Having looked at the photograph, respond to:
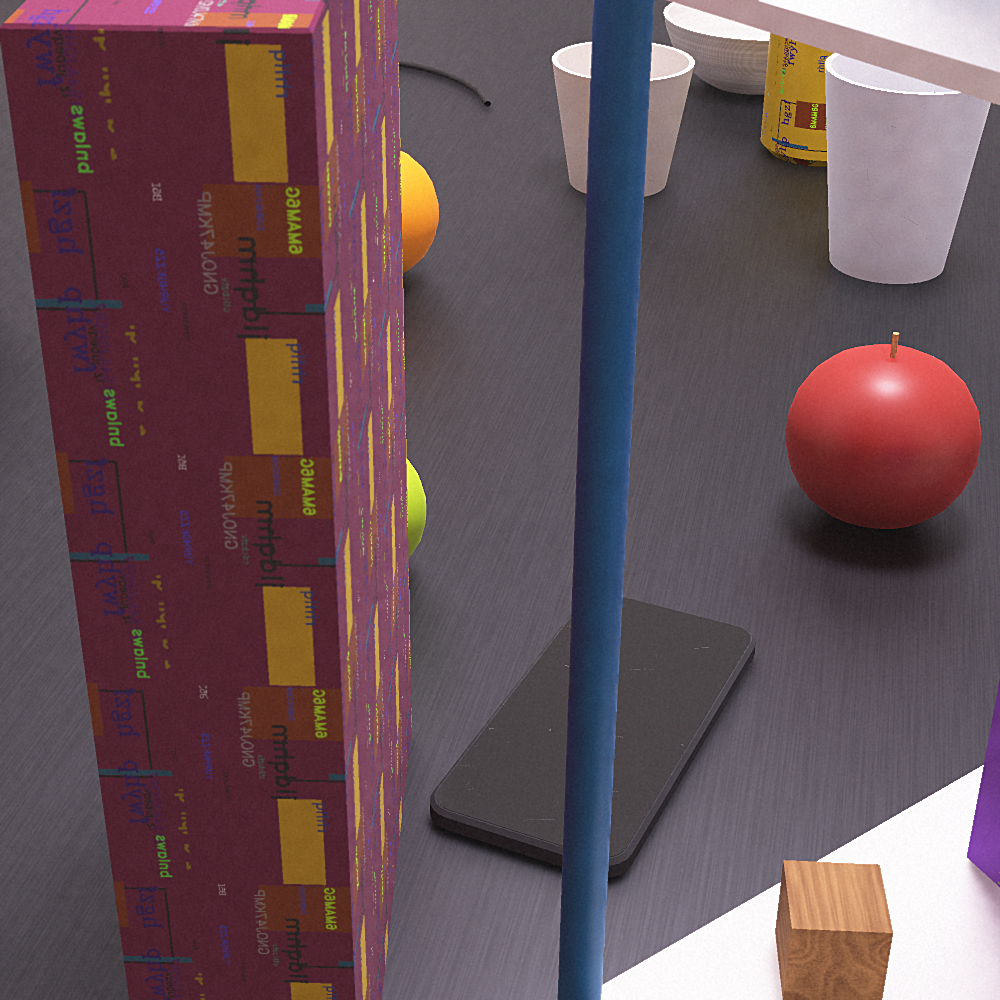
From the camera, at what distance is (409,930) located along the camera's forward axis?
527 mm

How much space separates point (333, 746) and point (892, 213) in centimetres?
63.4

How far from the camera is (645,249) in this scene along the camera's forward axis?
3.264 ft

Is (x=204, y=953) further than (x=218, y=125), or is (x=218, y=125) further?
(x=204, y=953)

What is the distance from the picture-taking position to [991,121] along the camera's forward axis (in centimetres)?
120.0

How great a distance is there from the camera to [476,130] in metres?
1.174

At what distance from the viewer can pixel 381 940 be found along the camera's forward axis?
19.57 inches

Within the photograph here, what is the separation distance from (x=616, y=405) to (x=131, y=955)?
17.3 centimetres

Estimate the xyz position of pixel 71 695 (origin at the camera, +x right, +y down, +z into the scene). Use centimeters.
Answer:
(-15.3, 7.0, 62.7)

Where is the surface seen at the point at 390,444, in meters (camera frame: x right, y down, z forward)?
(-0.031, -0.016, 0.493)

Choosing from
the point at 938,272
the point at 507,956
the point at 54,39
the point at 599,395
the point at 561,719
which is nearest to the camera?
the point at 54,39

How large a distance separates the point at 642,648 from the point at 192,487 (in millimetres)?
316

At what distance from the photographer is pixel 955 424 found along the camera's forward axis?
0.693 m

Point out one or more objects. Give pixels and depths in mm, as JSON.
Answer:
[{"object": "phone", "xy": [652, 736], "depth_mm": 596}]

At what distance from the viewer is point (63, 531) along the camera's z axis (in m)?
0.724

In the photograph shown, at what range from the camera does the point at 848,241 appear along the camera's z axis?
37.57 inches

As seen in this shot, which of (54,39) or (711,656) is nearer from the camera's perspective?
(54,39)

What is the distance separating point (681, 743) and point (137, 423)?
0.298 m
